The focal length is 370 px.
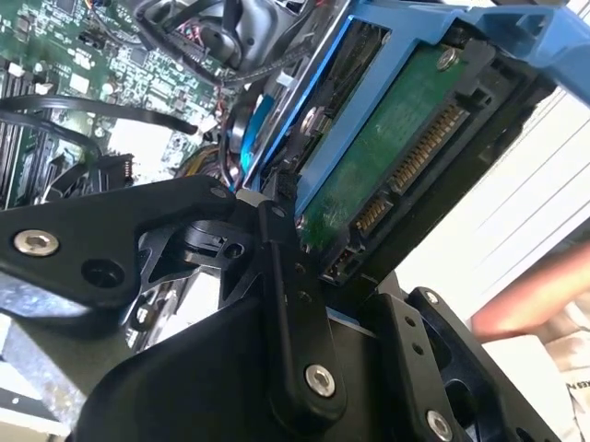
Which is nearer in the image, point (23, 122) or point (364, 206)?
point (364, 206)

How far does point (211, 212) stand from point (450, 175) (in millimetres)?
62

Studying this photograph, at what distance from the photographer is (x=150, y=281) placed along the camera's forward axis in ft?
0.312

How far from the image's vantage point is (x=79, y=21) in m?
0.276

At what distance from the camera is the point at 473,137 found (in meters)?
0.083

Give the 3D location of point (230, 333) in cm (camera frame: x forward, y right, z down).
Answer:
(7.3, -1.3, 2.3)

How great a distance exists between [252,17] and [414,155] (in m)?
0.250

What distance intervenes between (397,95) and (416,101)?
0.44 inches

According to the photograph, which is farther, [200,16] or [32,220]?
[200,16]

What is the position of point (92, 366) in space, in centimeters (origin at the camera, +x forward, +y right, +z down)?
(6.0, -3.3, 2.4)

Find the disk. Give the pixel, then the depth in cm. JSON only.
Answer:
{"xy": [396, 138], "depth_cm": 9.9}

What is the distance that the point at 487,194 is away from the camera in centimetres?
38.0

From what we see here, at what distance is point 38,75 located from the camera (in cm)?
29.0

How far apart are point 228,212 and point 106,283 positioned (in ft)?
0.146

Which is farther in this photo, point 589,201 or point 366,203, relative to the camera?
point 589,201

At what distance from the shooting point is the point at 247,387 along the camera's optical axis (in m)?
0.064

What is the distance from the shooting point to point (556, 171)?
0.366 meters

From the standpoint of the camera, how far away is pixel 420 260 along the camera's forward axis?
42.6 centimetres
